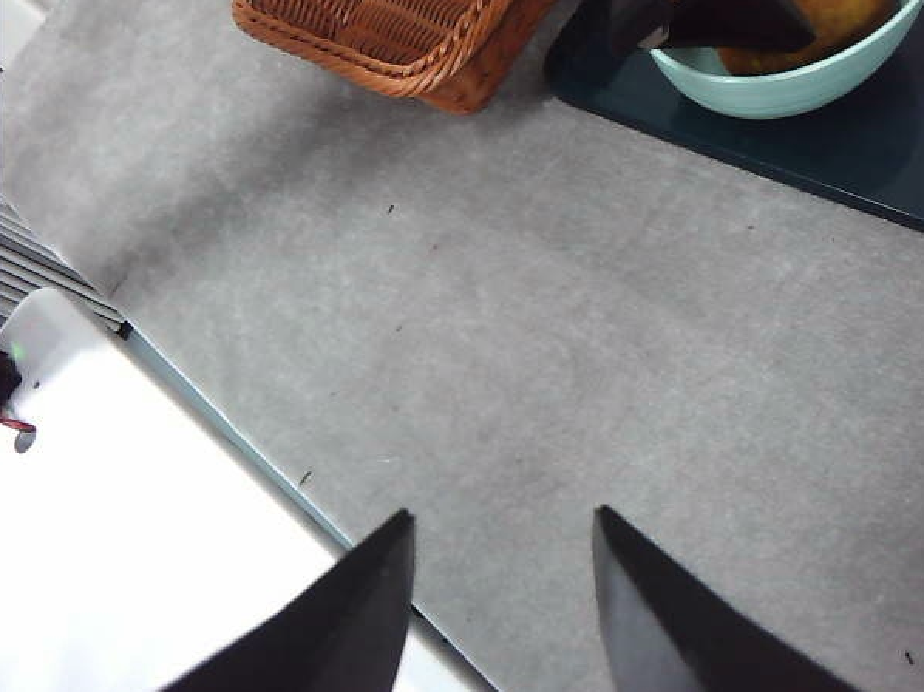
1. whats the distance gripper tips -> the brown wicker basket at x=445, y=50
roughly 10.8 inches
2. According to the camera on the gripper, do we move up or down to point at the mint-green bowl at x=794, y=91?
up
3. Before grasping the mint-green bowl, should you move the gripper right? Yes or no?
yes
